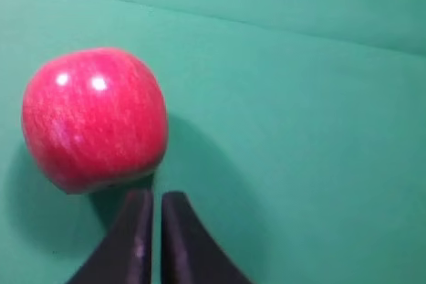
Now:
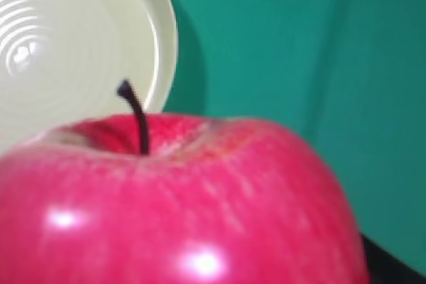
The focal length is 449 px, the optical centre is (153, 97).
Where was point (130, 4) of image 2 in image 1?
out of view
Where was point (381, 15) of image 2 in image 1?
out of view
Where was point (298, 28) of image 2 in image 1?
out of view
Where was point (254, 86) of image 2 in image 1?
out of view
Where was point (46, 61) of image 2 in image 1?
out of view
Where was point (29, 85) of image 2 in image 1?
out of view
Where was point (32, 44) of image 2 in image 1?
out of view
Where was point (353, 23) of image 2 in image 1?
out of view
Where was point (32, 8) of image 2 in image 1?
out of view
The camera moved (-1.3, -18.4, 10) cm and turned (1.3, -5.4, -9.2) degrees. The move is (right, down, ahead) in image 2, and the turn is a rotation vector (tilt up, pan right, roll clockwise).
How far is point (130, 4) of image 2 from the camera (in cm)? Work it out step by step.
Same point in image 1: out of view, so can't triangulate
Depth ~ 28.6 cm
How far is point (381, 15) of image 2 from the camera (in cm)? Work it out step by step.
Same point in image 1: out of view, so can't triangulate
Depth ~ 27.1 cm
